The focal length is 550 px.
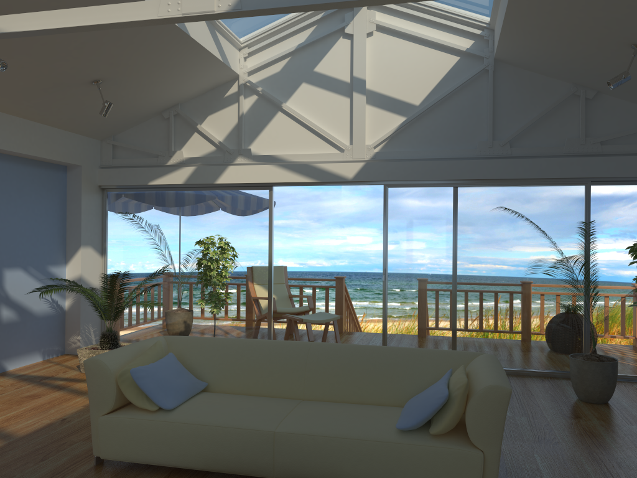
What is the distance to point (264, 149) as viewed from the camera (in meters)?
6.32

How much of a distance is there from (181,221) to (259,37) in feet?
7.61

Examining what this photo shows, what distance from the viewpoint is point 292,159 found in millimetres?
6192

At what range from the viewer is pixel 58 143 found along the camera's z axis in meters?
6.04

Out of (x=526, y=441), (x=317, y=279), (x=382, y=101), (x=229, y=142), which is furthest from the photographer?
(x=317, y=279)

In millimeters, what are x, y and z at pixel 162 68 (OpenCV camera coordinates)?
(-1575, -1713, 5555)

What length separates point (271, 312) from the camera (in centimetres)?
630

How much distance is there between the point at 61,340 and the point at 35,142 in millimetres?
2278

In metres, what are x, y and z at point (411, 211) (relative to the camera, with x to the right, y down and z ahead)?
(1.00, -0.29, 5.91)

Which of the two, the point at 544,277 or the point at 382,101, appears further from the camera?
the point at 382,101

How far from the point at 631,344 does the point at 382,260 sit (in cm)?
732

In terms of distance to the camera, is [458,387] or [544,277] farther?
[544,277]

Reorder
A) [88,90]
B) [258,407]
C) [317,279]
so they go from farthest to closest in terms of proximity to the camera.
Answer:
1. [317,279]
2. [88,90]
3. [258,407]

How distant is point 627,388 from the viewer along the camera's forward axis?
5.14m

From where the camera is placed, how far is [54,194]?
247 inches

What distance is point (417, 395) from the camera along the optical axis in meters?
3.14

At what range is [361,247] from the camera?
12641 millimetres

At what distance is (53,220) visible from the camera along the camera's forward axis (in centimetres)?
625

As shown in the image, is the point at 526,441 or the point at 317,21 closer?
the point at 526,441

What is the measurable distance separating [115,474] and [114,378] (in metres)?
0.54

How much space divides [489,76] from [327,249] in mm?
7425

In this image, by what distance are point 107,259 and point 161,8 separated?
5.15 metres

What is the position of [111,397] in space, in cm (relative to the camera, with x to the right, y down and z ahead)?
(-122, 93, 324)
